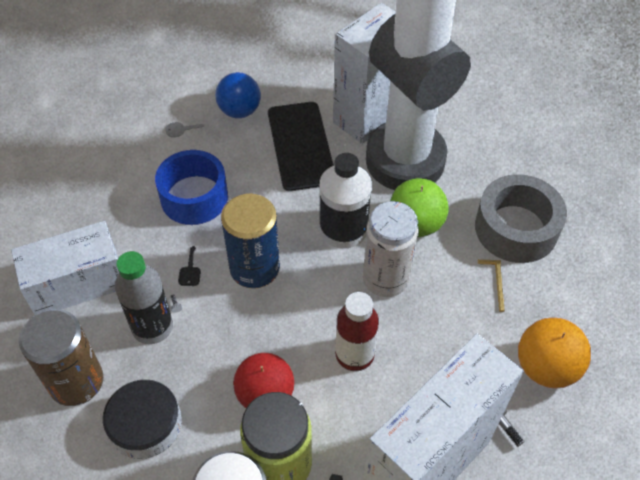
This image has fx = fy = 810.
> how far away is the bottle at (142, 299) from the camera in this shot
0.916m
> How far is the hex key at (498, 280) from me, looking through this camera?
1.046m
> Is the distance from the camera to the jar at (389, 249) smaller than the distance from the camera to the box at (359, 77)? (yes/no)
Yes
